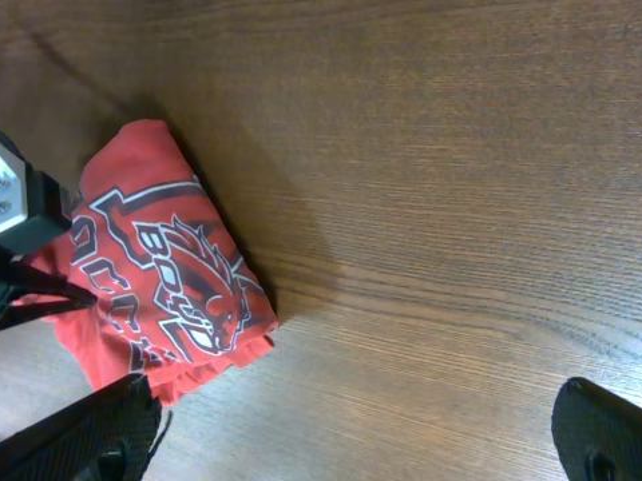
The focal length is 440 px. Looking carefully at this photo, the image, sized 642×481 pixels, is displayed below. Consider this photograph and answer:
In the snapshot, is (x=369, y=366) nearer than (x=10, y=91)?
Yes

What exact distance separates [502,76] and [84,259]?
29.3 centimetres

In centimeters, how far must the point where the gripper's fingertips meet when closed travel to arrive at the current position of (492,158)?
16.8

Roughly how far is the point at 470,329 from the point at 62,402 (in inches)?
18.47

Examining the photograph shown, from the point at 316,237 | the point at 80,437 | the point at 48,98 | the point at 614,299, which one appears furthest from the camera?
the point at 48,98

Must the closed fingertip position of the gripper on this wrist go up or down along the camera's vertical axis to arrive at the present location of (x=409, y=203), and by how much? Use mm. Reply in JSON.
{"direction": "up", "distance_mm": 56}

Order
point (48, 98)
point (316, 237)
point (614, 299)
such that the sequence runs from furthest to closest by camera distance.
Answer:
1. point (48, 98)
2. point (316, 237)
3. point (614, 299)

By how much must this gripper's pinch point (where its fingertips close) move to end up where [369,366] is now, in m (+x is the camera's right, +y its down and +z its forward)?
(0.026, 0.051, 0.196)

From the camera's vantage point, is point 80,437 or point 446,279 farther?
point 446,279

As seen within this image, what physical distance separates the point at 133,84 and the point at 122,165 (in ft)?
0.250

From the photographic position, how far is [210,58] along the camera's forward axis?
0.938ft

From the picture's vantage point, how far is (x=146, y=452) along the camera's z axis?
0.313 ft

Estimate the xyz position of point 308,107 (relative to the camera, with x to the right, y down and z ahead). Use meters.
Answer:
(-0.007, -0.080, 0.262)

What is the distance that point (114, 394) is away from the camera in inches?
3.30

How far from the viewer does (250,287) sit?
0.297 m

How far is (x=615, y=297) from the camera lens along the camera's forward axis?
207 mm

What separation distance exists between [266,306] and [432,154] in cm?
15.1

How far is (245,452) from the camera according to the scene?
1.232 feet

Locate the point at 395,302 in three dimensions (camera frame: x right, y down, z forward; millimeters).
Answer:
(47, 39, 268)

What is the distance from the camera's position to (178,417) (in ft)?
1.336

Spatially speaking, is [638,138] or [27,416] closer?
[638,138]

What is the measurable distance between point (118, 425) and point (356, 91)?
0.683 ft

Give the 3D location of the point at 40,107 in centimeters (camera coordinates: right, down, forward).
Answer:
(-23.5, -11.2, 38.1)

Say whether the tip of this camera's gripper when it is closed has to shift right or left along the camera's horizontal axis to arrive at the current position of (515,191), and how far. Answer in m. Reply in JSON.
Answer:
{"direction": "right", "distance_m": 0.094}

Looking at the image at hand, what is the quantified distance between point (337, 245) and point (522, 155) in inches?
4.76

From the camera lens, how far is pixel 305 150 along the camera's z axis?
0.887 ft

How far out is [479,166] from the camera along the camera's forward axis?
0.223 m
